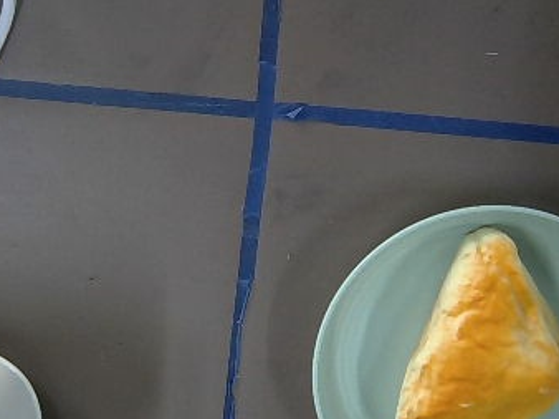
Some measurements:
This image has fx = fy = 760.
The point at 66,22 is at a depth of 43 centimeters.
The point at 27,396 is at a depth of 44 centimeters.
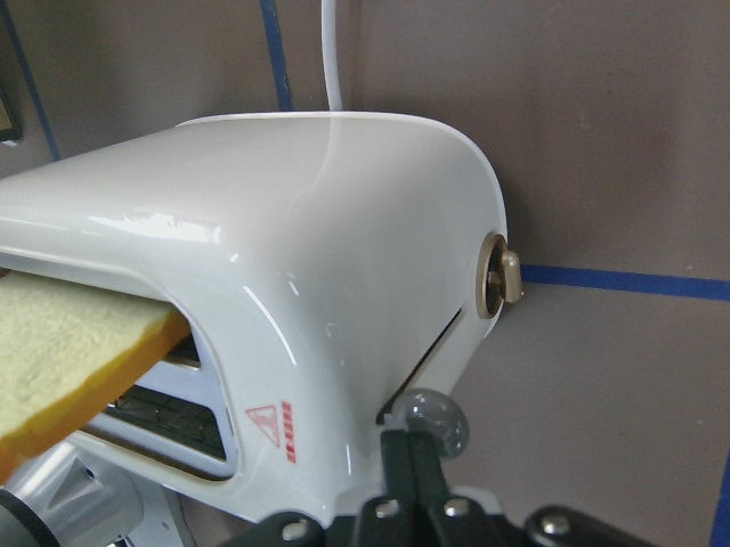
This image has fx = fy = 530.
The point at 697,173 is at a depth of 22 centimeters.
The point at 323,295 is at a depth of 15 centimeters.
